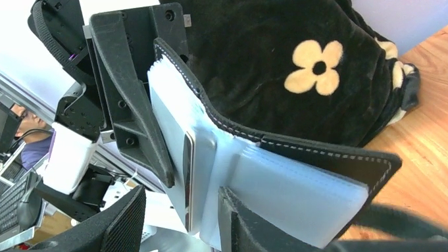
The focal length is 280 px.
Q1. Which direction, left or right, would you tug the black leather strap-tabbed card holder seen at column 367, row 166 to get it nearer the middle of the image?
A1. Left.

Q2. If every pixel's x were replaced by width minus x, which side would the black leather strap-tabbed card holder seen at column 367, row 166 land on, left or right?
A2. Left.

